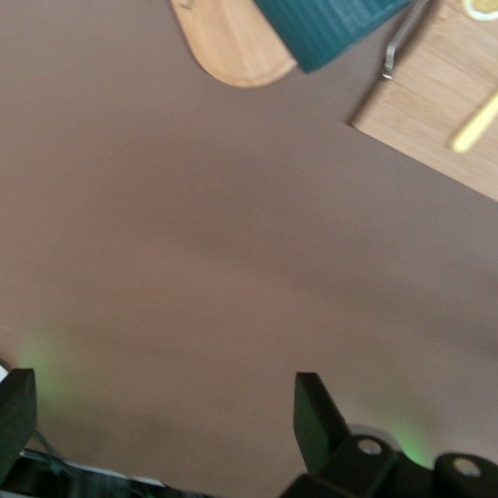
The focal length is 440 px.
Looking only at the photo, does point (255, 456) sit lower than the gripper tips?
yes

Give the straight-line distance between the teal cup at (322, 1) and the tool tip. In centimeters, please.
20.7 cm

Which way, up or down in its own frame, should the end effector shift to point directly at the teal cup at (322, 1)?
up

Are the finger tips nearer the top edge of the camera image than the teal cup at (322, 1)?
no

